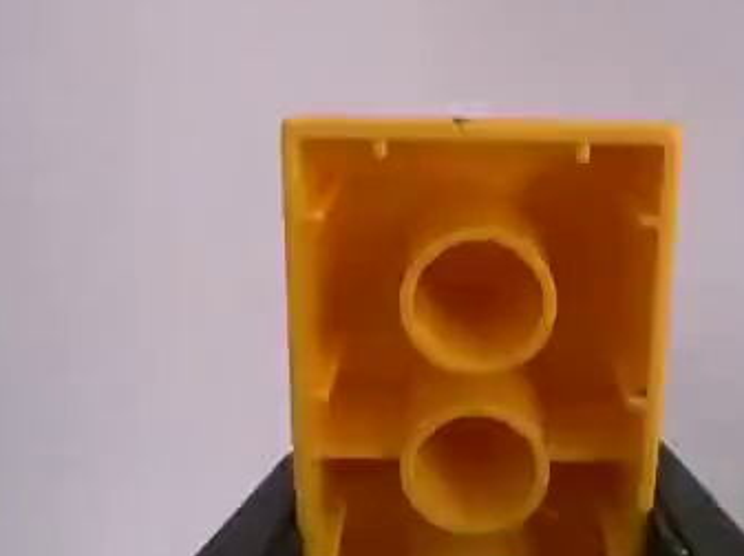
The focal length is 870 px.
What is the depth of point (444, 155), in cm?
7.0
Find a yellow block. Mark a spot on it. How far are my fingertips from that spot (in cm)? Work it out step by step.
Where the fingertips would meet: pixel (475, 493), depth ≈ 9.5 cm
Yellow block: pixel (475, 504), depth ≈ 7.3 cm
Ahead = object depth − fingertip depth = 7.3 − 9.5 = -2.2 cm
Right of the fingertips ≈ 0.0 cm
Down from the fingertips ≈ -0.7 cm
Straight-line distance = √(ahead² + right² + down²) = √((-2.2)² + 0.0² + (-0.7)²) = 2.3 cm
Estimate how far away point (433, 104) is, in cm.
43.7
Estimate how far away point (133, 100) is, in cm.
34.4
